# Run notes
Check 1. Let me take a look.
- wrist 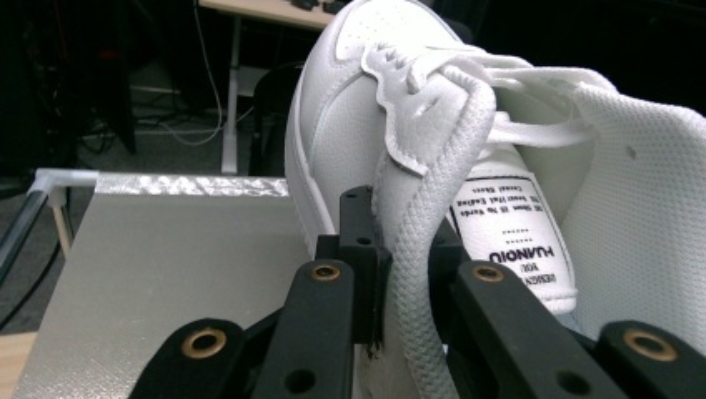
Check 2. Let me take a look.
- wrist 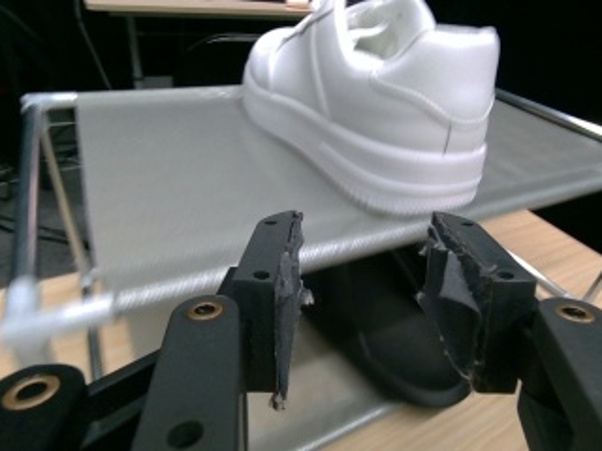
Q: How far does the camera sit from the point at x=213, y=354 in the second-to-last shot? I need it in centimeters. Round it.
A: 6 centimetres
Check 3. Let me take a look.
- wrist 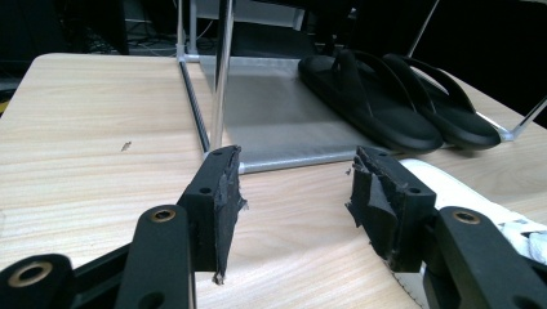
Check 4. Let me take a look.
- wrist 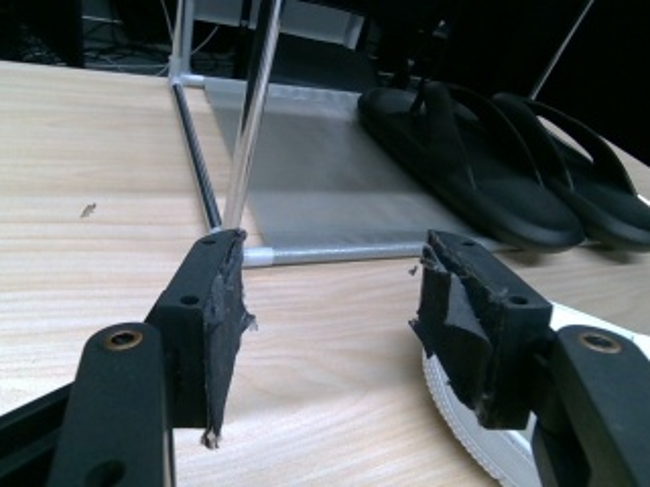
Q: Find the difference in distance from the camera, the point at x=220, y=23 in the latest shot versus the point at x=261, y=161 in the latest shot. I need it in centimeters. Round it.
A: 147 centimetres
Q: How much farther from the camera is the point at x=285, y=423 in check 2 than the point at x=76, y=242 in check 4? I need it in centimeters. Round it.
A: 7 centimetres
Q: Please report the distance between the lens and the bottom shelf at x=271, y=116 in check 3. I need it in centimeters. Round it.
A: 35 centimetres
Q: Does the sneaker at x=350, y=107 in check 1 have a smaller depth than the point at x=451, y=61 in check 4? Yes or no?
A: yes
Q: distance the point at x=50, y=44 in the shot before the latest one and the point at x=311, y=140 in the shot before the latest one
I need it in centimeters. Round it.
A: 154 centimetres
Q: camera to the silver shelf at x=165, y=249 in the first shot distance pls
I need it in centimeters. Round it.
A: 22 centimetres
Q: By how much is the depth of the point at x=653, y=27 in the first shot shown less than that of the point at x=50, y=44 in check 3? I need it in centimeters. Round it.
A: 29 centimetres
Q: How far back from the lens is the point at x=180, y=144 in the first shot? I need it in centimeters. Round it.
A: 172 centimetres
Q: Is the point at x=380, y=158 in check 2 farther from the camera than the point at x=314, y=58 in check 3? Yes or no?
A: no
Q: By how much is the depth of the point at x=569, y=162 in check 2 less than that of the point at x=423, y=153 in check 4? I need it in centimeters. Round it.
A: 6 centimetres
